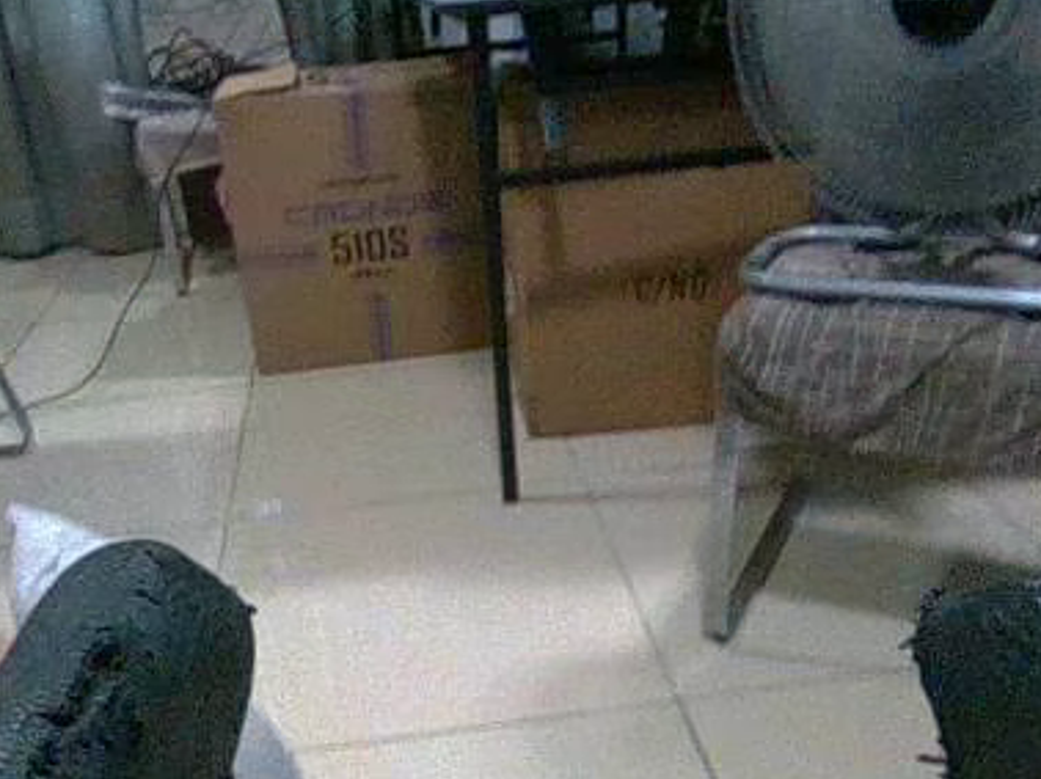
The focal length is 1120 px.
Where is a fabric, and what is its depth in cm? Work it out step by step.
Pixel: (901, 383)
Edge pixels: (929, 470), (940, 308)
Size in pixels = √((940 - 929)² + (470 - 308)²) = 162 px
Actual size ≈ 15.7 cm
Distance = focal length × actual size / size in pixels = 1120 × 15.7 / 162 = 108.5 cm
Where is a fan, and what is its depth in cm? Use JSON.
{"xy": [970, 37], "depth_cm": 99.6}
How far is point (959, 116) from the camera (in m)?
1.056
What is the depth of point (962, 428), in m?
1.044
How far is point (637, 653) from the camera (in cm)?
131.8
